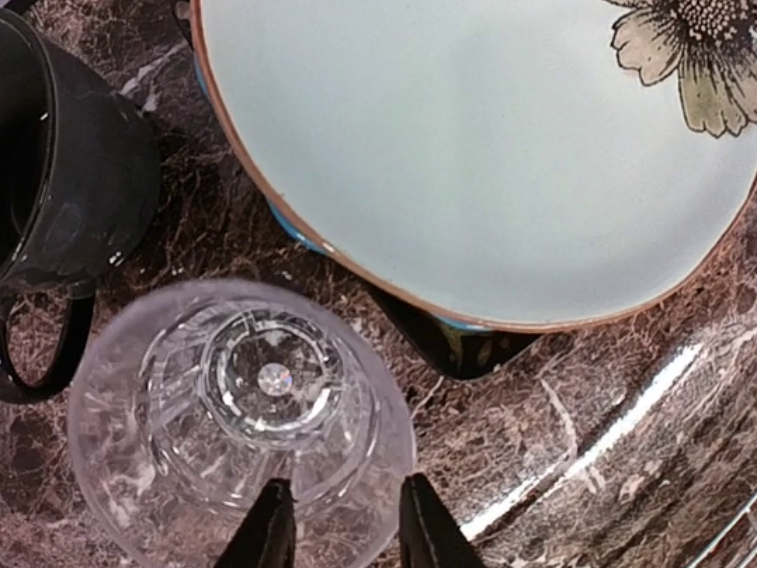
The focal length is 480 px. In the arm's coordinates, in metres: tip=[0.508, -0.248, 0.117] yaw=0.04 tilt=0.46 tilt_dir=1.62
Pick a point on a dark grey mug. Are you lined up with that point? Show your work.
Dark grey mug: pixel (4, 155)
Spot straight below the gripper: (347, 386)
Offset right in the picture ≈ -0.146 m
Offset up in the picture ≈ 0.098 m
Picture right, in the arm's axes = (cos(yaw), sin(yaw)) = (cos(0.04), sin(0.04)) = (0.999, 0.040)
Picture up, in the arm's axes = (-sin(yaw), cos(yaw)) = (-0.040, 0.999)
Move = offset right × picture right + offset up × picture up = -0.146 × (0.999, 0.040) + 0.098 × (-0.040, 0.999) = (-0.150, 0.092) m
Target = tip + move = (0.508, -0.248) + (-0.150, 0.092) = (0.358, -0.156) m
Length of the move = √((-0.150)² + 0.092²) = 0.176 m
Lined up (within 0.02 m)? 0.176 ≥ 0.02, so no
